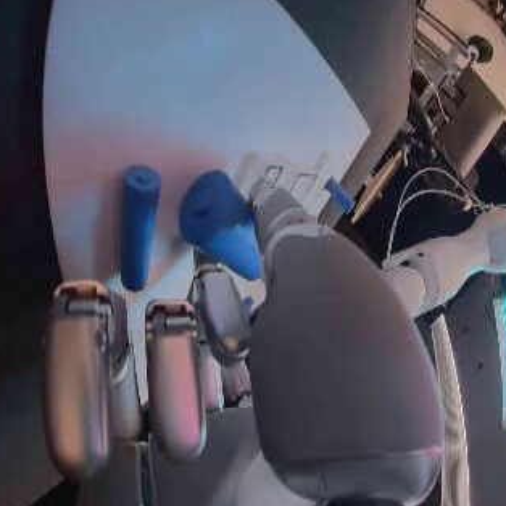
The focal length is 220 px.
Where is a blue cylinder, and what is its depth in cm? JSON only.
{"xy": [142, 182], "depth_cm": 7.0}
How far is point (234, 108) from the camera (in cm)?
9.3
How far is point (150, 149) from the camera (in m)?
0.075
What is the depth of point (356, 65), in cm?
14.0
